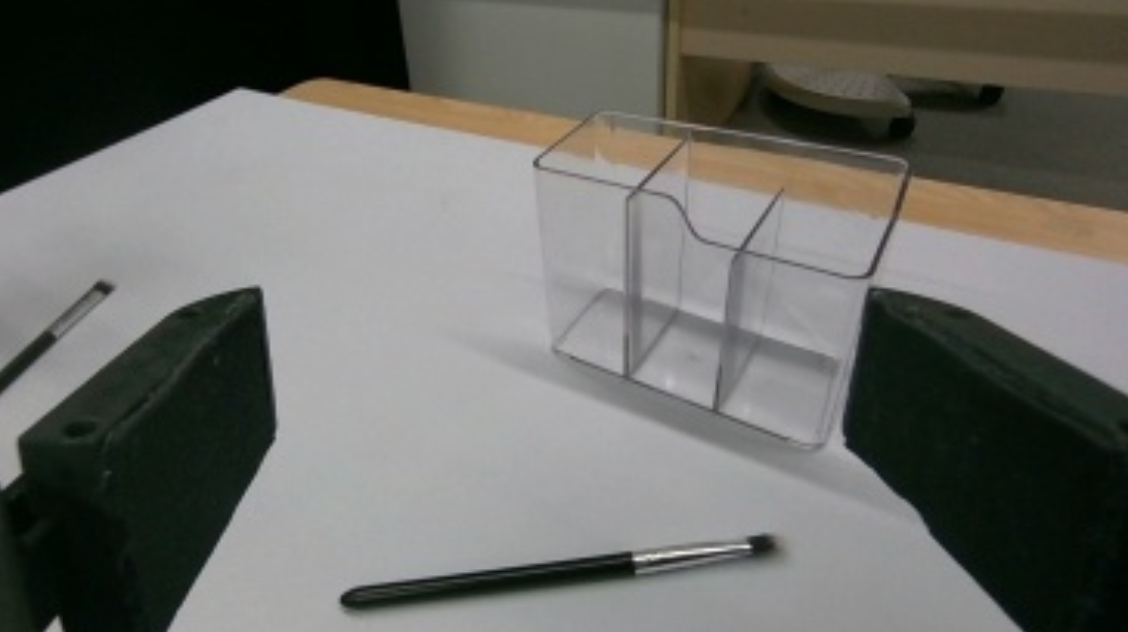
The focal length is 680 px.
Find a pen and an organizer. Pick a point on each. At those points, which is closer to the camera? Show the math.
Pen: pixel (670, 559), depth ≈ 23.1 cm
Organizer: pixel (714, 339), depth ≈ 26.0 cm
Depths: 23.1 < 26.0
Answer: pen
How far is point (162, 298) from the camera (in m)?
0.40
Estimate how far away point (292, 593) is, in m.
0.24
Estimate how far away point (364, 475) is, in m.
0.28
